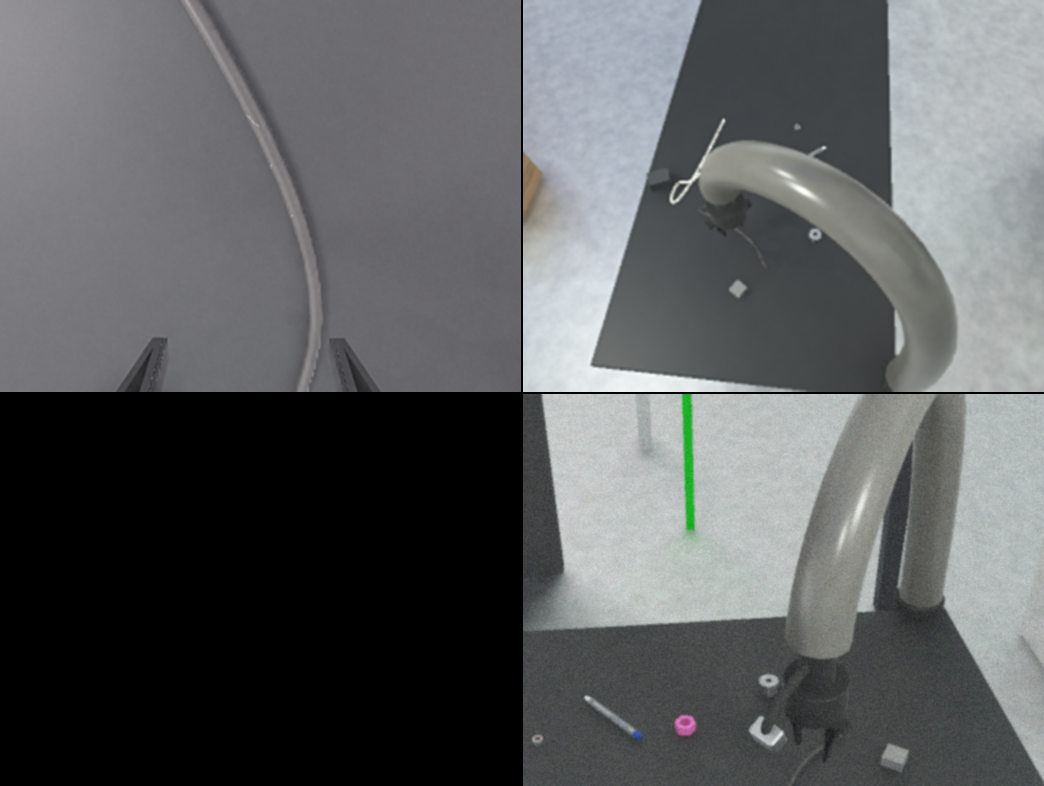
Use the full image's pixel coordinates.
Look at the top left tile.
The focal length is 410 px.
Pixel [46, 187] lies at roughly 14.9 centimetres from the camera.
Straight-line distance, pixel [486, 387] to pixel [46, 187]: 21.9 centimetres.
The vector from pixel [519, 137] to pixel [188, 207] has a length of 12.2 centimetres.
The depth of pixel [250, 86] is 13.7 centimetres.
